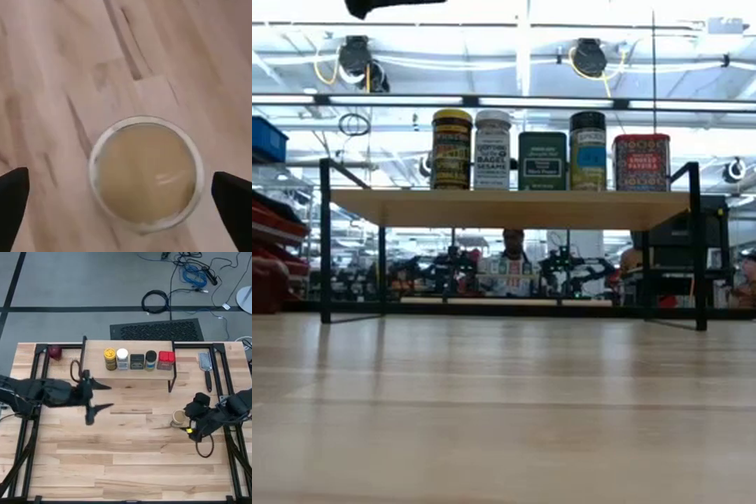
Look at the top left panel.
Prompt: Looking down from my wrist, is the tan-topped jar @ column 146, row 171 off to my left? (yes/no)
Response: no

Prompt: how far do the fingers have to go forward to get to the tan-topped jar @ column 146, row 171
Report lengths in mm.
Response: around 18 mm

